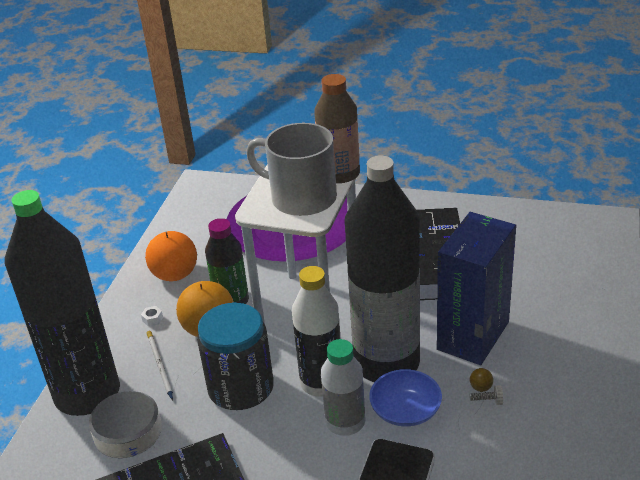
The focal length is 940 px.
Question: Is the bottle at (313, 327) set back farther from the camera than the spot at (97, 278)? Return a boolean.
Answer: false

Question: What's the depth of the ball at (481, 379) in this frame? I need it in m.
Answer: around 1.17 metres

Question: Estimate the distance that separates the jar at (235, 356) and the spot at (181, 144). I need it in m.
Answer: around 1.83 metres

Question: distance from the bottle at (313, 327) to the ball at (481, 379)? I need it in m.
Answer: around 0.22 metres

